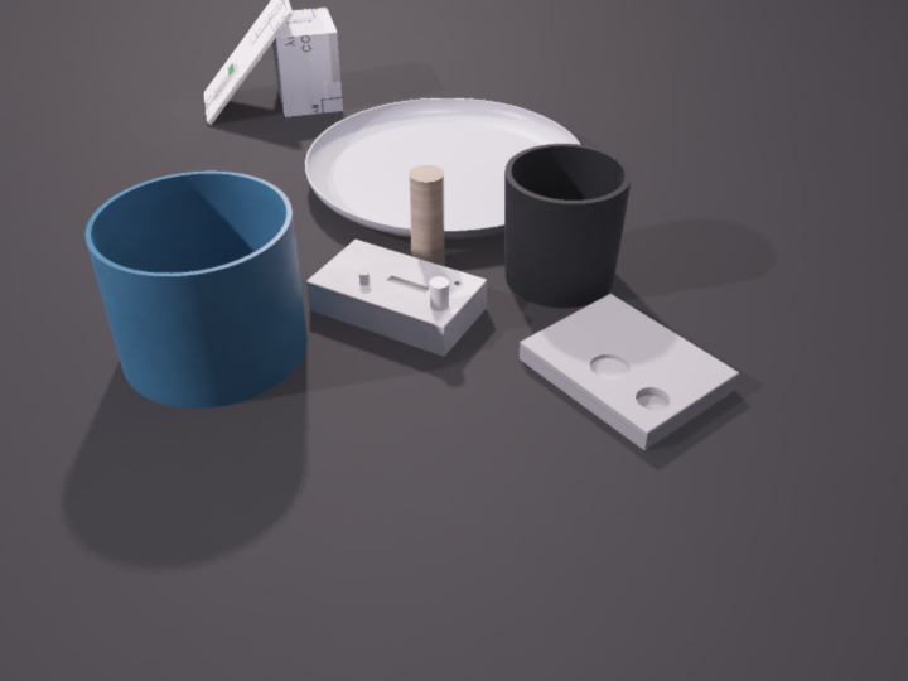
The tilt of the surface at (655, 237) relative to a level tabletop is 0 degrees.
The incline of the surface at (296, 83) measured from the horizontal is 90 degrees.
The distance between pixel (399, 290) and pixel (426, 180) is 7.4 cm.
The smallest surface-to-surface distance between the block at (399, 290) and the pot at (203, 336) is 1.0 cm.
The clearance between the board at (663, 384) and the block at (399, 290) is 4.2 cm.
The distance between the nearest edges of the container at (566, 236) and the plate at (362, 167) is 0.9 cm.
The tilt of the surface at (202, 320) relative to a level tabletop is 90 degrees.
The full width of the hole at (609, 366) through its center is 2.4 cm.
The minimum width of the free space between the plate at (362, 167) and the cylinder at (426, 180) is 0.5 cm.
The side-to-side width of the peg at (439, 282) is 1.2 cm.
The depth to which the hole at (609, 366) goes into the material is 0.3 cm.
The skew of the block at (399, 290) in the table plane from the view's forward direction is 61 degrees.
